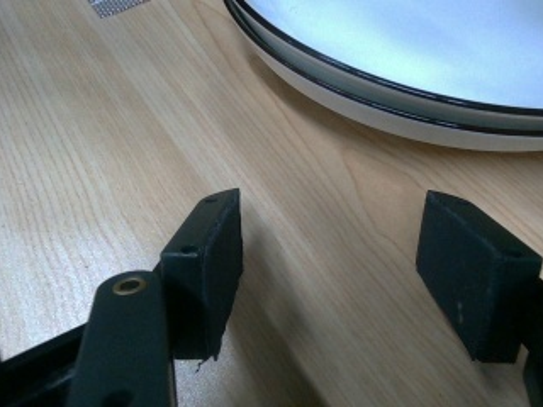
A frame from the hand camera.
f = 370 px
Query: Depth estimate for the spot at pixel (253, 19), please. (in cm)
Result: It's roughly 10.2 centimeters from the lens.
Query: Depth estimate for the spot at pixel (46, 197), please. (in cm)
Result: It's roughly 12.5 centimeters from the lens.
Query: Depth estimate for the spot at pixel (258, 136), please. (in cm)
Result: It's roughly 13.2 centimeters from the lens.
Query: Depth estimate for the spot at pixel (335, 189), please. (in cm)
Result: It's roughly 11.9 centimeters from the lens.
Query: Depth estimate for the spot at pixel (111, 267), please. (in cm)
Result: It's roughly 11.1 centimeters from the lens.
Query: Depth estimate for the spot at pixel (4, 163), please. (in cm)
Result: It's roughly 13.3 centimeters from the lens.
